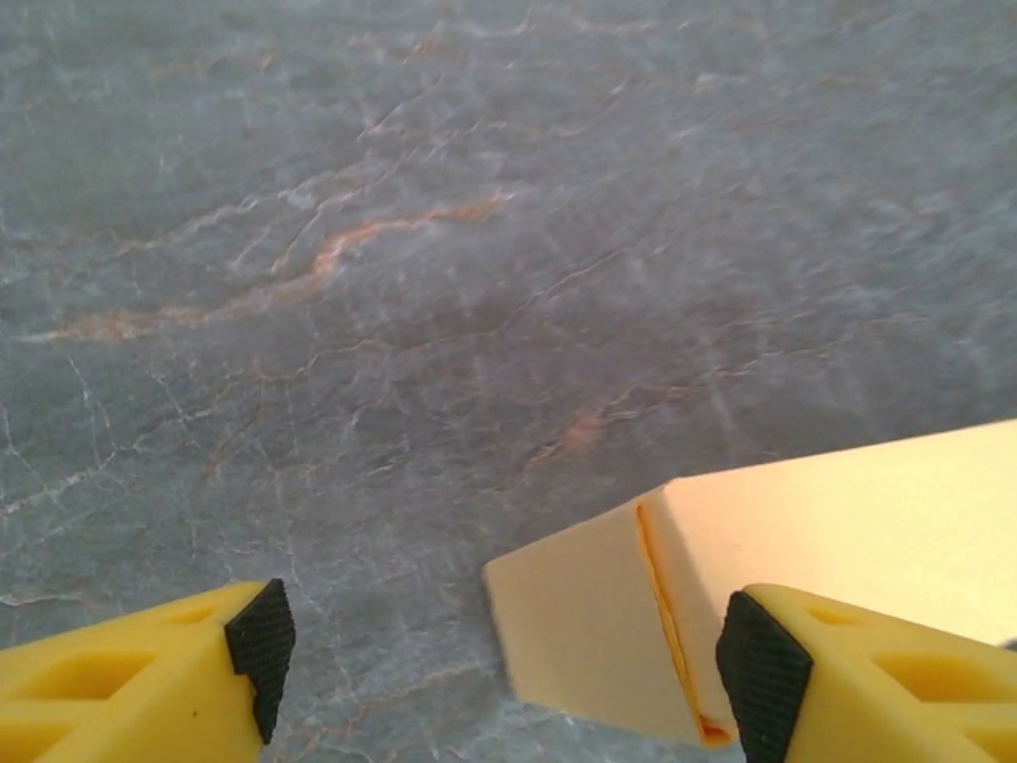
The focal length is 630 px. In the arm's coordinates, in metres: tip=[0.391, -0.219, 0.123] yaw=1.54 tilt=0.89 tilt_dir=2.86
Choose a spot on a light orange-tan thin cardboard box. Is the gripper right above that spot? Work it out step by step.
Light orange-tan thin cardboard box: at (609, 608)
Where the gripper would land: (409, 631)
Gap right in the picture ~ 0.033 m
Gap up in the picture ~ 0.004 m
Picture right, in the arm's axes = (cos(yaw), sin(yaw)) = (cos(1.54), sin(1.54)) = (0.031, 1.000)
Picture up, in the arm's axes = (-sin(yaw), cos(yaw)) = (-1.000, 0.031)
Move = gap right * picture right + gap up * picture up = 0.033 * (0.031, 1.000) + 0.004 * (-1.000, 0.031) = (-0.003, 0.033) m
Goal = tip + move = (0.391, -0.219) + (-0.003, 0.033) = (0.388, -0.186) m
Distance to move = sqrt((-0.003)**2 + 0.033**2) = 0.033 m
Lined up (within 0.02 m)? 0.033 >= 0.02, so no
